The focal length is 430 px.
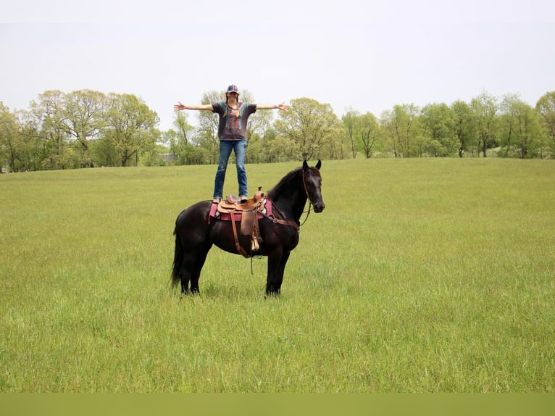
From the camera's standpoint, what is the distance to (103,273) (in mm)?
11414

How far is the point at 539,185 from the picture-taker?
33.9 metres

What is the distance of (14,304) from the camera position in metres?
8.95

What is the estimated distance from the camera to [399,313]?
301 inches

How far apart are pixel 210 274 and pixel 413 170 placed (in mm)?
41516

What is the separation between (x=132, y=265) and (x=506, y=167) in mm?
45392

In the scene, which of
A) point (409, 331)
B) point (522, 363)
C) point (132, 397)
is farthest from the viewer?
point (409, 331)

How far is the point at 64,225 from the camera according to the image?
2144 centimetres

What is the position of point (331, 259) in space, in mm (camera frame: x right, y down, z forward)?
(1621, 1534, 12836)

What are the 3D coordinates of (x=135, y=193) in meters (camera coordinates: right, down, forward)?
(-12.75, -1.27, 38.28)

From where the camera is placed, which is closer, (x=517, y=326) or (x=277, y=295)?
(x=517, y=326)

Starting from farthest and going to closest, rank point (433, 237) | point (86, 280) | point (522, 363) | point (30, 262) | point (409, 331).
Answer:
point (433, 237)
point (30, 262)
point (86, 280)
point (409, 331)
point (522, 363)

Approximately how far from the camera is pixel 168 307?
26.9ft

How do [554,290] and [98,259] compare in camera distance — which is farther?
[98,259]

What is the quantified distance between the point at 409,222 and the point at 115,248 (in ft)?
43.6

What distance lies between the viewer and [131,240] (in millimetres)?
16859

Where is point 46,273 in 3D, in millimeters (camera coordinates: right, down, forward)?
(-6350, 1799, 11727)

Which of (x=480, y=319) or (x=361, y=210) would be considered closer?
(x=480, y=319)

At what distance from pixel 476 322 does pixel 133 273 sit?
321 inches

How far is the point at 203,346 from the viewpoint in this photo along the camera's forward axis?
6387 millimetres

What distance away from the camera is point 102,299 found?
8.98 m

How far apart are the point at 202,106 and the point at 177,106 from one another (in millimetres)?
619

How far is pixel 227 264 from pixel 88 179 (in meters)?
47.1
